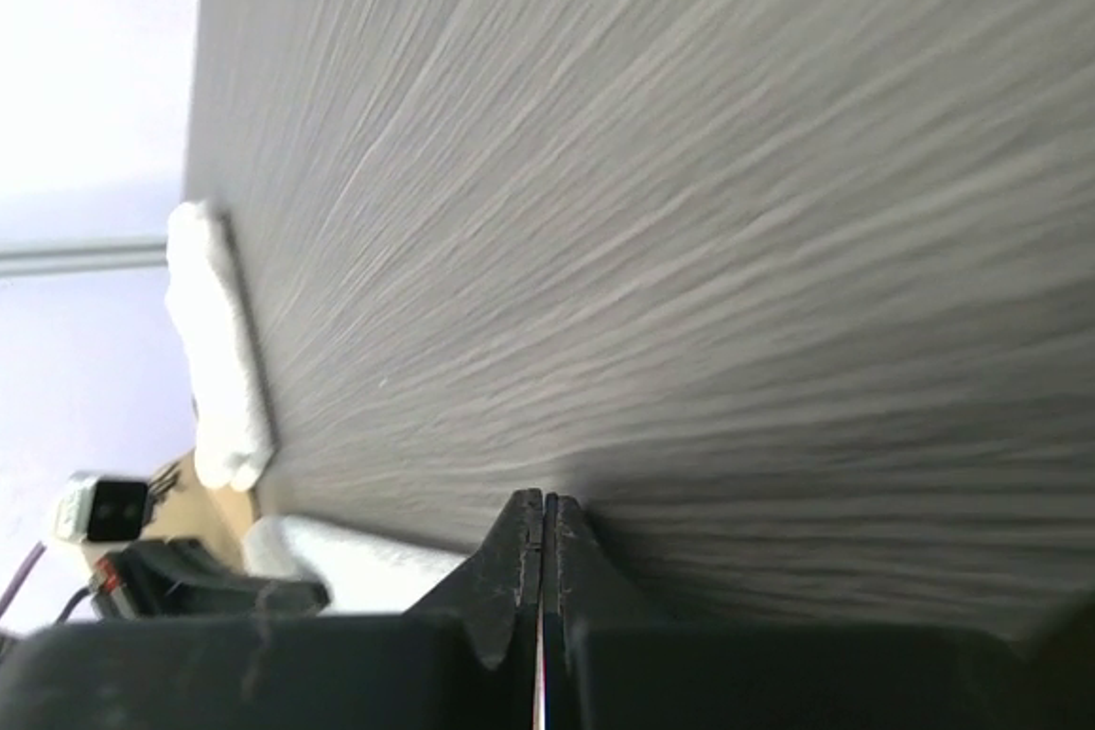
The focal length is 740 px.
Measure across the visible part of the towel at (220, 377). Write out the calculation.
Actual size ≈ 22.4 cm
Edge pixels: (189, 202), (241, 491)
Apparent size = sqrt((241 - 189)^2 + (491 - 202)^2) = 294 px
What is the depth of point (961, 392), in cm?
7.6
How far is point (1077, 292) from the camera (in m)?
0.065
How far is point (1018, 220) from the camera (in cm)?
6.8
